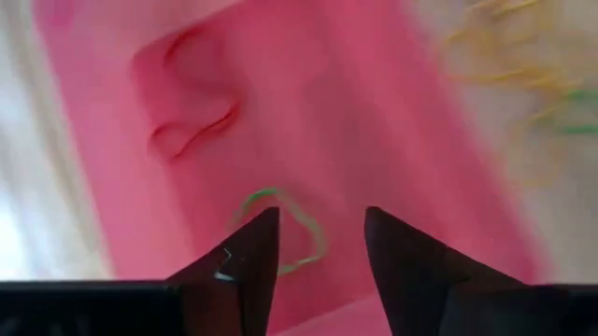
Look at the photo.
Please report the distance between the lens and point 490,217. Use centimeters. Somewhere near 20 centimeters.
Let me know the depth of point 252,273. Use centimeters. That's 7 centimeters.
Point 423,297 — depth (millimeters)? It's 68 millimeters away.
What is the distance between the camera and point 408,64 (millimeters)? Roughly 216 millimeters.
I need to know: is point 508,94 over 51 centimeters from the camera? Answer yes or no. no
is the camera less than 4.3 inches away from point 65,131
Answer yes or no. no
